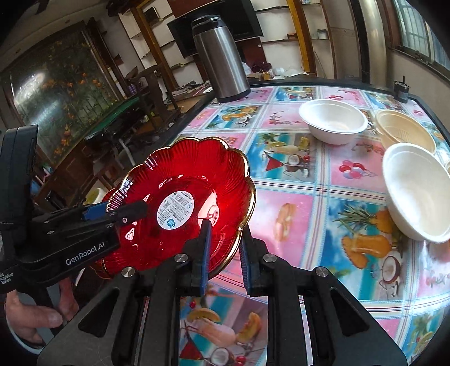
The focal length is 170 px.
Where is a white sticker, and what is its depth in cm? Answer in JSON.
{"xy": [186, 205], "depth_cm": 15.9}
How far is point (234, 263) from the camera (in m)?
0.186
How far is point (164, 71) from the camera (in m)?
2.326
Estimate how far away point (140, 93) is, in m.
1.089
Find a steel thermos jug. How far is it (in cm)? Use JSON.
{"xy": [222, 59], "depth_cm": 43.0}
